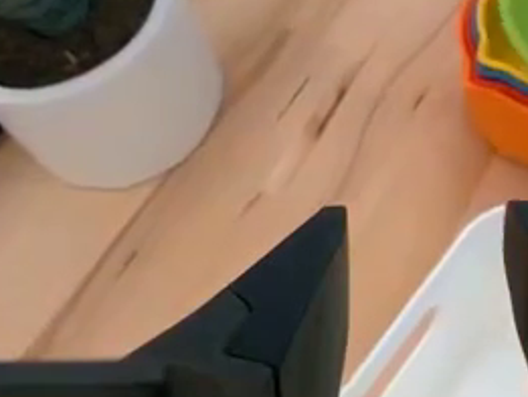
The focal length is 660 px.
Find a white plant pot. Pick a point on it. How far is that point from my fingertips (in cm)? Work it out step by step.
Where the fingertips would meet: at (424, 233), depth: about 11.0 cm
White plant pot: at (108, 124), depth: about 27.3 cm
Forward = object depth - fingertip depth = 27.3 - 11.0 = 16.3 cm
Right of the fingertips: about -11.7 cm
Down from the fingertips: about -1.6 cm
Total distance = sqrt(forward^2 + right^2 + down^2) = sqrt(16.3^2 + (-11.7)^2 + (-1.6)^2) = 20.1 cm
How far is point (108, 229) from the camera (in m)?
0.30
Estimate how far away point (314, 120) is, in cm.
32.0
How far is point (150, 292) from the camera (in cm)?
27.8
